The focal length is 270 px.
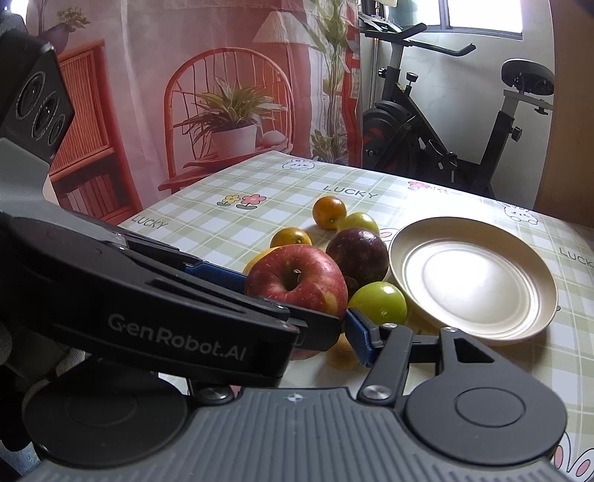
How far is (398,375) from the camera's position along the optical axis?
0.063 m

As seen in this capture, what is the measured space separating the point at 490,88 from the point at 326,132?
79.7 centimetres

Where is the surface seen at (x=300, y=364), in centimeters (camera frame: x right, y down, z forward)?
(0.4, 8.8, 19.1)

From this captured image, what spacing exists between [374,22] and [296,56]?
22.18 inches

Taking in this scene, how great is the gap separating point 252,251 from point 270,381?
0.249m

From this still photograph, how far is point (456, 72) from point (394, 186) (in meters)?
1.046

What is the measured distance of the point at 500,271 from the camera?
0.242m

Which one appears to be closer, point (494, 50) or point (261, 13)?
point (261, 13)

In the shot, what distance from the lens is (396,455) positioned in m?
0.036

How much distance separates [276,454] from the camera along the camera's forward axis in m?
0.039

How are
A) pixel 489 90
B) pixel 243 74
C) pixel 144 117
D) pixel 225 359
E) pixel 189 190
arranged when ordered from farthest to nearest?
pixel 489 90, pixel 243 74, pixel 144 117, pixel 189 190, pixel 225 359

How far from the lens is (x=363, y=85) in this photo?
3.894 ft

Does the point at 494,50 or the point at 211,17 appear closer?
the point at 211,17

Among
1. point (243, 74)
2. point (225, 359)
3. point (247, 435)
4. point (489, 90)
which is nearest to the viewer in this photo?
point (247, 435)

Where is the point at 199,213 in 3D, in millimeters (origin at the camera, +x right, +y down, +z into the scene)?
(-149, -49, 417)

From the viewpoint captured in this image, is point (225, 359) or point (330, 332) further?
point (330, 332)

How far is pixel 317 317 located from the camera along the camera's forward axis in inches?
4.62

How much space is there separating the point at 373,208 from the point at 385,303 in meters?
0.227

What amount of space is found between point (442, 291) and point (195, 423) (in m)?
0.248

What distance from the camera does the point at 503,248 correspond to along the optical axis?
262 millimetres

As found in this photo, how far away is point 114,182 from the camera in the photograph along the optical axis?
1.860 ft

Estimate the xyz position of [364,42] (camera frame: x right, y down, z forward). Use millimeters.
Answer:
(383, -1112, 1193)

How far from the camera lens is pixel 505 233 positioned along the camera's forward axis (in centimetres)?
26.4
